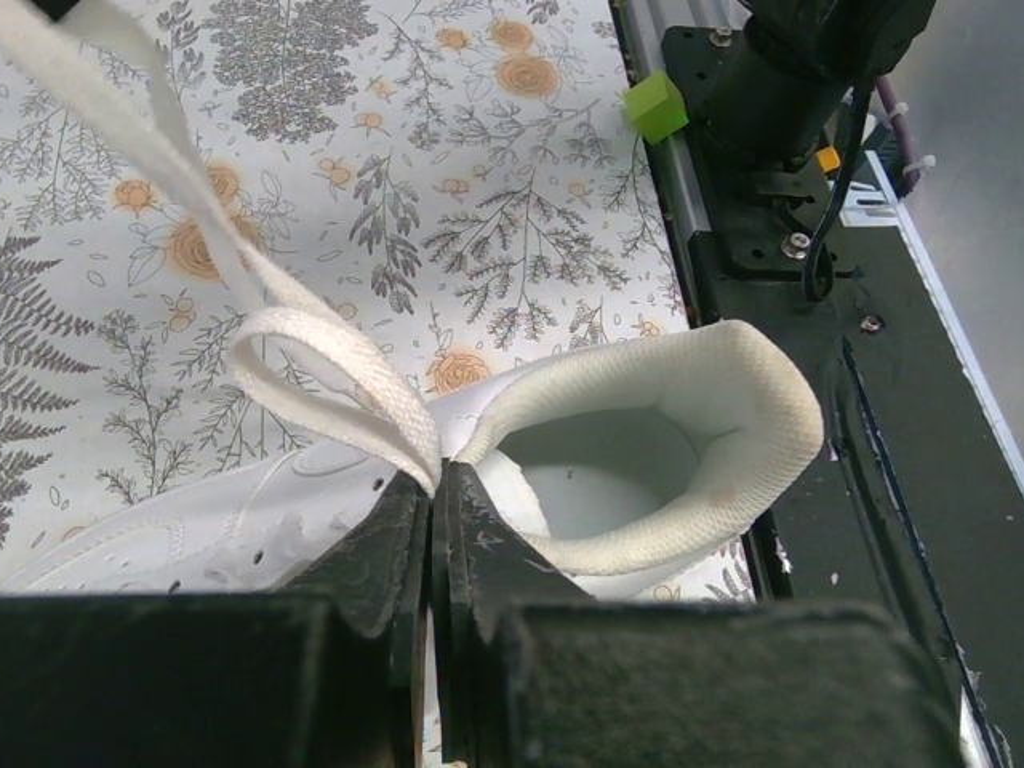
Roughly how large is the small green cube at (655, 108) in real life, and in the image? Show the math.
Real span: about 3.5 cm
Endpoints: (639, 84), (672, 133)
Span in the image = sqrt((672 - 639)^2 + (133 - 84)^2) = 59 px
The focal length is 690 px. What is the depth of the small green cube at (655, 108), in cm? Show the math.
Distance from the camera = focal length * real span / span in the image = 690 * 3.5 / 59 = 40.9 cm
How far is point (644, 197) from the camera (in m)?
0.382
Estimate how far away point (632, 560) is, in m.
0.179
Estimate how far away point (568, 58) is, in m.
0.438
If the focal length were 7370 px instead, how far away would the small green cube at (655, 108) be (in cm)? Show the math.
Distance from the camera = focal length * real span / span in the image = 7370 * 3.5 / 59 = 437.2 cm
